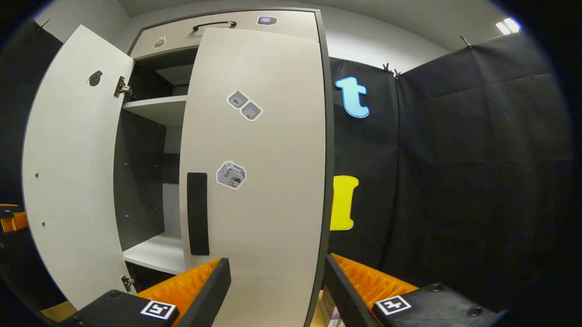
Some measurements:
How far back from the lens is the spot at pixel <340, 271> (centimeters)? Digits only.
10.9
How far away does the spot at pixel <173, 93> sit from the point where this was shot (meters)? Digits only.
0.629
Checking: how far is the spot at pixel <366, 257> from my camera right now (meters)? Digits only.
1.090
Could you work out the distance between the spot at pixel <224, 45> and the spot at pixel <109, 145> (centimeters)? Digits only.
35.6
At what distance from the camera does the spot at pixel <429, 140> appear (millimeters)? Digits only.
914
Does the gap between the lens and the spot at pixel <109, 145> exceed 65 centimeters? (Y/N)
N
